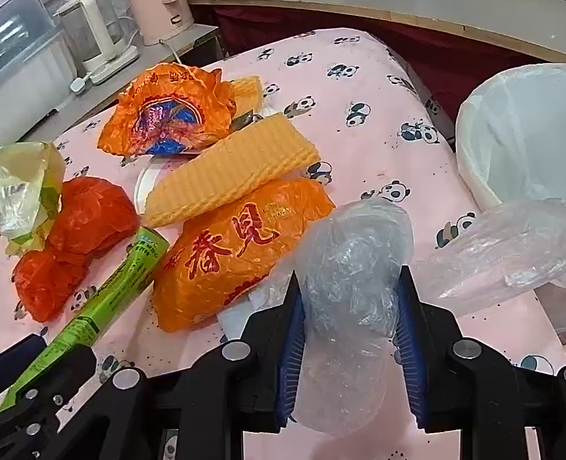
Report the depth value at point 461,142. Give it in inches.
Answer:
10.0 in
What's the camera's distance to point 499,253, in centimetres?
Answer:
14.8 cm
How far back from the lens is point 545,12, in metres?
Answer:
0.333 m
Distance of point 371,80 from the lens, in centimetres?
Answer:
35.8 cm
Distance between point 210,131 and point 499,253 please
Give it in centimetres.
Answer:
23.4 cm
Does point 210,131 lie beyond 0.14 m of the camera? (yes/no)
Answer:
Yes
